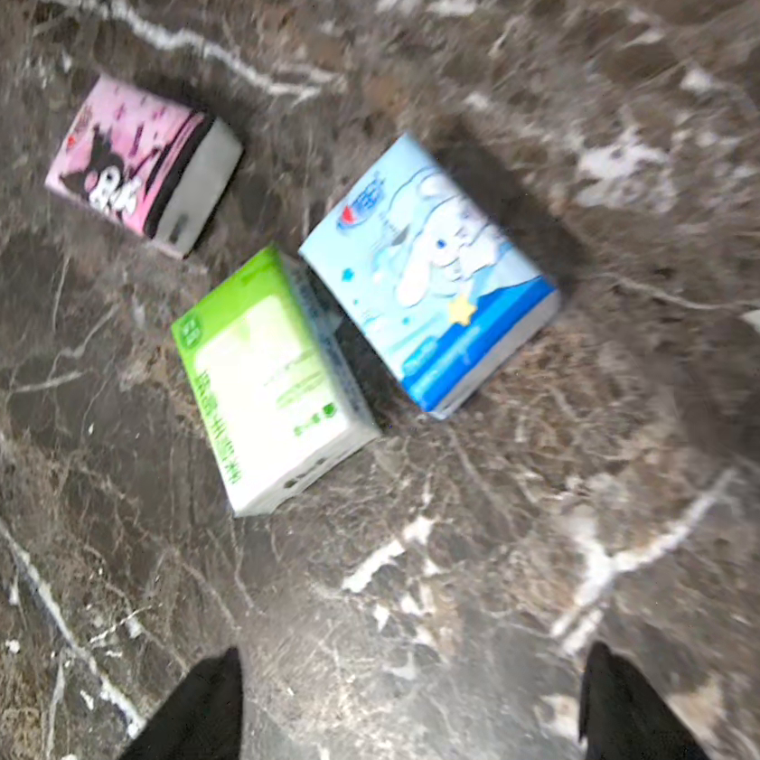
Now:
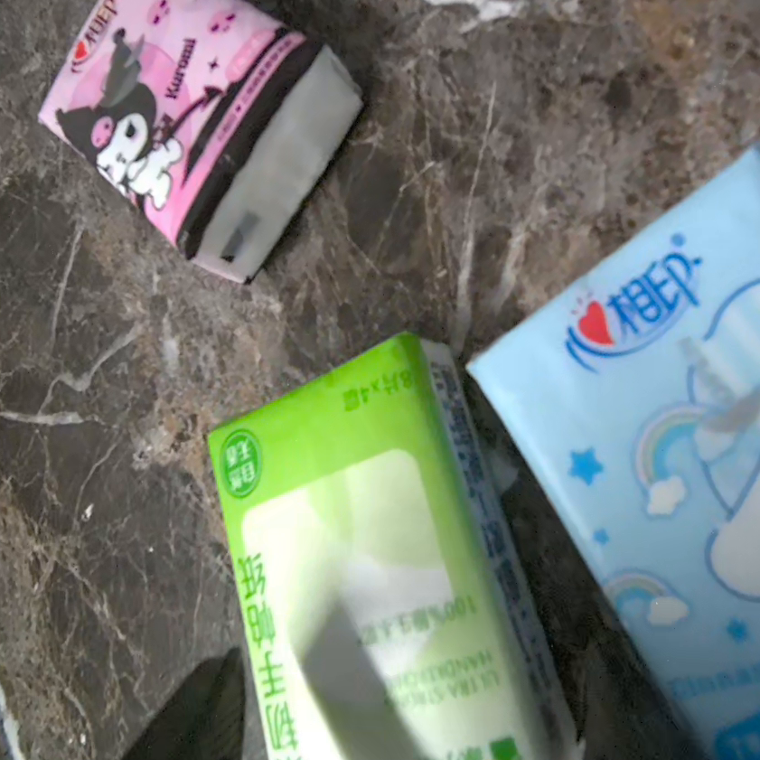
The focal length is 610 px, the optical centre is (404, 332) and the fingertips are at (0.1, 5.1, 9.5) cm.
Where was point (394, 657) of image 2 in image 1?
[275, 389]
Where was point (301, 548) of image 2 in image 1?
[226, 356]
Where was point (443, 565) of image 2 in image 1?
[295, 339]
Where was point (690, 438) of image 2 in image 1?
[385, 252]
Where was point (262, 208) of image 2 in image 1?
[190, 211]
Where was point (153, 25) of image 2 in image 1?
[117, 119]
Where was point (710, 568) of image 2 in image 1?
[395, 300]
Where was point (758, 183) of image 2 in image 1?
[405, 145]
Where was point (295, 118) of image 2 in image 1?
[205, 159]
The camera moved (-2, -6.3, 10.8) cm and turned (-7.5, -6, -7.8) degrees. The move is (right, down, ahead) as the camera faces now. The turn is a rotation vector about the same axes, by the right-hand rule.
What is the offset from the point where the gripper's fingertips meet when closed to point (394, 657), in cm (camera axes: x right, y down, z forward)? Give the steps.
In image 1: (275, 389)
Lens distortion: small
With the camera's turn undone = (275, 389) rotated by (7.5, 6, 7.8) degrees = (340, 295)
Parallax in y = 295 - 657 = -362 px
Pixels from centre = 295 - 332 = -37 px
Depth = (focal length × move down - pixels from centre × move ahead) / parallax = (610 × (-6.3) - (-37) × 10.8) / (-362) = (-3843 - (-399.6)) / (-362) = -3443.4 / (-362) = 9.5 cm
Right of the camera ≈ -0.2 cm
Down from the camera ≈ 4.7 cm
Offset = (right, down, depth) - fingertips = (-0.2, 4.7, 9.5) - (0.1, 5.1, 9.5) = (-0.3, -0.4, 0.0) cm
Is that point where the fingertips would close? yes
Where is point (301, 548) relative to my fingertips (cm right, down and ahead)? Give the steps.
In image 1: (226, 356)
Lens distortion: small
With the camera's turn undone = (226, 356) rotated by (7.5, 6, 7.8) degrees = (296, 257)
Parallax in y = 257 - 548 = -291 px
Pixels from centre = 257 - 332 = -75 px
Depth = (focal length × move down - pixels from centre × move ahead) / parallax = (610 × (-6.3) - (-75) × 10.8) / (-291) = (-3843 - (-810)) / (-291) = -3033 / (-291) = 10.4 cm
Right of the camera ≈ -1.8 cm
Down from the camera ≈ 3.4 cm
Offset = (right, down, depth) - fingertips = (-1.8, 3.4, 10.4) - (0.1, 5.1, 9.5) = (-1.9, -1.7, 0.9) cm
Is that point where the fingertips would close? maybe
